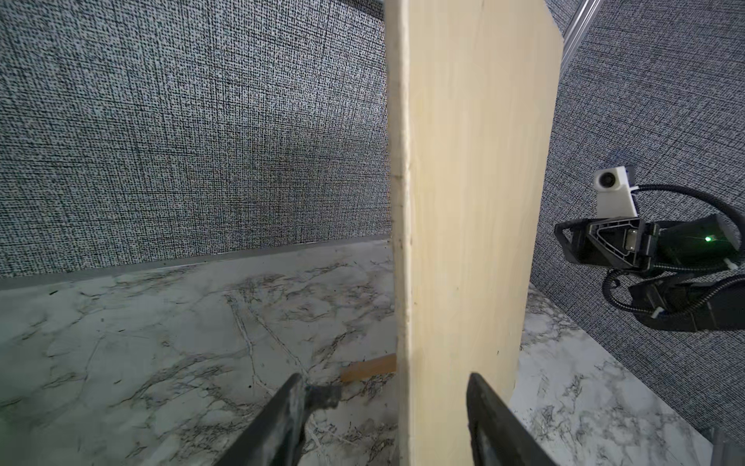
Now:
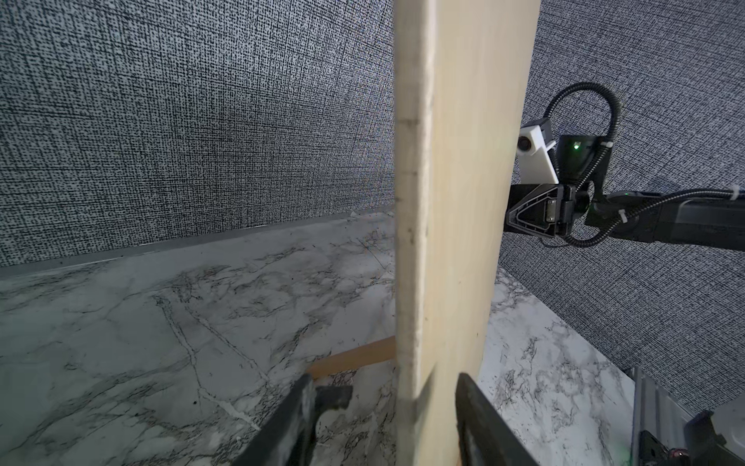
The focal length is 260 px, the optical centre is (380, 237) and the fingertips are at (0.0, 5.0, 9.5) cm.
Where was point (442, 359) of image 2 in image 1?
[438, 347]
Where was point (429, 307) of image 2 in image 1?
[418, 294]
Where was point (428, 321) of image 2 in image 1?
[418, 305]
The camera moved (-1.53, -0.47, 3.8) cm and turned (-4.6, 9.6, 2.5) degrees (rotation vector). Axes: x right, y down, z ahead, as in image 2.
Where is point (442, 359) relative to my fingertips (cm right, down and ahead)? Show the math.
In image 1: (438, 347)
Lens distortion: small
With the camera's turn undone = (438, 347) rotated by (4.6, -9.6, -2.5) degrees = (397, 319)
Parallax in x = 397 - 442 = -45 px
Pixels from centre = 397 - 380 = 17 px
Depth = (focal length · move right - pixels from centre · move ahead) / parallax = (260 · (-1.53) - 17 · 3.8) / (-45) = (-397.8 - 64.6) / (-45) = -462.4 / (-45) = 10.3 cm
Right of the camera ≈ 2.4 cm
Down from the camera ≈ 4.5 cm
From the fingertips = (right, down, depth) - fingertips = (2.4, 4.5, 10.3) - (0.0, 5.0, 9.5) = (2.4, -0.5, 0.8) cm
Is that point where the fingertips would close? maybe
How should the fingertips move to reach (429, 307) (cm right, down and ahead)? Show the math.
In image 1: (418, 294)
Lens distortion: small
With the camera's turn undone = (418, 294) rotated by (4.6, -9.6, -2.5) degrees = (376, 271)
Parallax in x = 376 - 429 = -53 px
Pixels from centre = 376 - 380 = -4 px
Depth = (focal length · move right - pixels from centre · move ahead) / parallax = (260 · (-1.53) - (-4) · 3.8) / (-53) = (-397.8 - (-15.2)) / (-53) = -382.6 / (-53) = 7.2 cm
Right of the camera ≈ 1.4 cm
Down from the camera ≈ 1.8 cm
From the fingertips = (right, down, depth) - fingertips = (1.4, 1.8, 7.2) - (0.0, 5.0, 9.5) = (1.4, -3.2, -2.3) cm
Is that point where the fingertips would close? no
